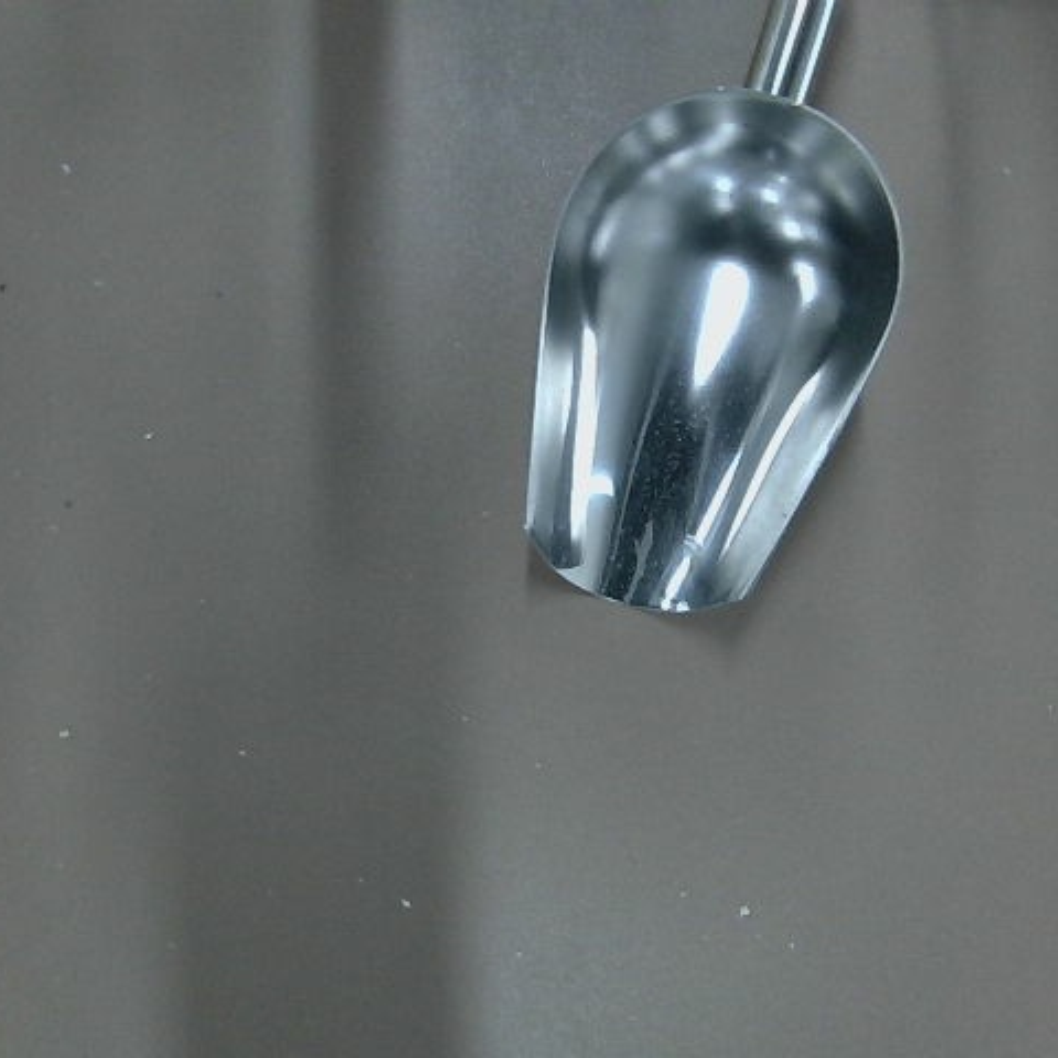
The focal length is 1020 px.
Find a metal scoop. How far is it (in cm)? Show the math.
Position in the image: (715, 419)
Opposite edges: (548, 278), (888, 326)
Size in the image = √((888 - 548)² + (326 - 278)²) = 343 px
Actual size ≈ 9.6 cm
Depth = focal length × actual size / size in the image = 1020 × 9.6 / 343 = 28.5 cm
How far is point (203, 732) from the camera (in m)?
0.317
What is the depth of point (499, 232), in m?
0.327
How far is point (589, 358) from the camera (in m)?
0.295
